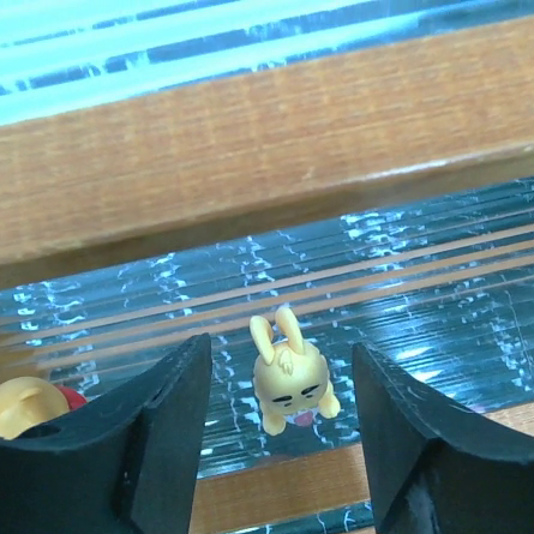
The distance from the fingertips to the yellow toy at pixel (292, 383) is 0.5 in.
